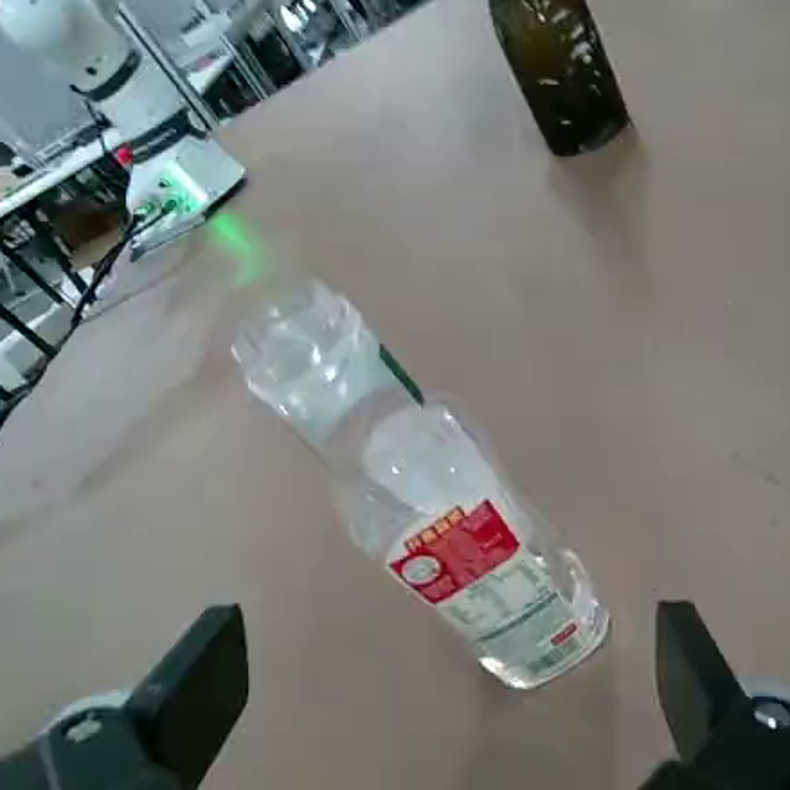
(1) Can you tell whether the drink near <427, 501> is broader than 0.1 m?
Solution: nope
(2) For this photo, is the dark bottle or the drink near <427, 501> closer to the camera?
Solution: drink
